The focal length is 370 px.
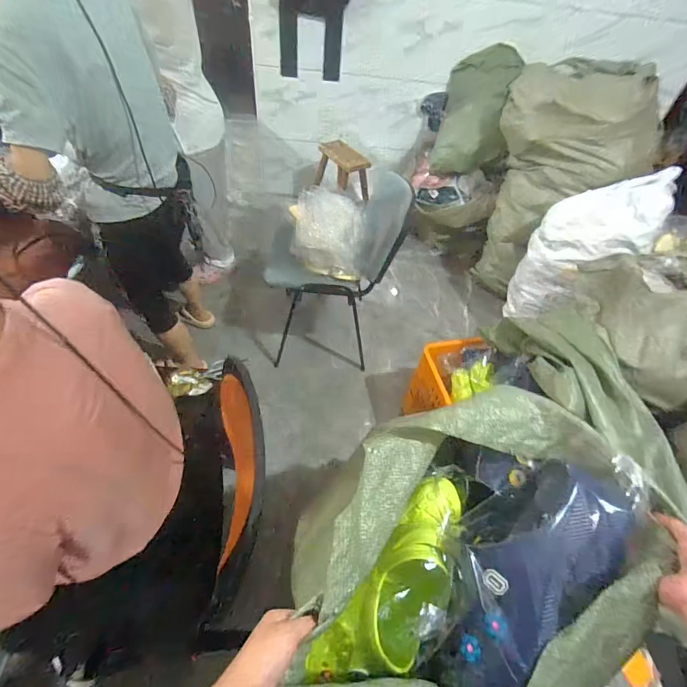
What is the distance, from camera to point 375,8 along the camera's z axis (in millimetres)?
1707

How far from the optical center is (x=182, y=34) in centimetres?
115.3

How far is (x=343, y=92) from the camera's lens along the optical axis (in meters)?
1.936

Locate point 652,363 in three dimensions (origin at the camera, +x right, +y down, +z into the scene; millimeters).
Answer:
(851, 55, 1026)

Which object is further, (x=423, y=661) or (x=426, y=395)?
(x=426, y=395)

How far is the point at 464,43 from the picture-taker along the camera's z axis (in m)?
1.775

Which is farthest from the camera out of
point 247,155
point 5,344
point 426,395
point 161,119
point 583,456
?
point 247,155

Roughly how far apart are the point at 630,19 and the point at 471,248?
108.5 centimetres

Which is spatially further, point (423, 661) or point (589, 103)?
point (589, 103)

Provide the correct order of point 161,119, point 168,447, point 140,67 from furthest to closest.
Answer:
point 161,119 → point 140,67 → point 168,447

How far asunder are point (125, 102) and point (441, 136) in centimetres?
142.9

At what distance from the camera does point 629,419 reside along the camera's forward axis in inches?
36.58

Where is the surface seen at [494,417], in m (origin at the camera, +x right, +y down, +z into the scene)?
(0.207, 0.101, 0.510)

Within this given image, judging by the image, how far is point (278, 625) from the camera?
362mm

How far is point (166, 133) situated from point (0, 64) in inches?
12.89

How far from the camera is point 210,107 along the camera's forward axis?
53.57 inches

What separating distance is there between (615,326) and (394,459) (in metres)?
0.963

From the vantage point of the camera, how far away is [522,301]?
5.037 feet

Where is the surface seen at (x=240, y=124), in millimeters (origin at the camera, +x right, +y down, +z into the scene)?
(-652, -1383, 2348)

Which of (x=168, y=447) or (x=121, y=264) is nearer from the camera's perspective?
(x=168, y=447)

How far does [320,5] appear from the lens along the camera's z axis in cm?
168.1

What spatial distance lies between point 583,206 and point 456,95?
97.2 centimetres

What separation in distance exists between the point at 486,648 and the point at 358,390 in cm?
115.7
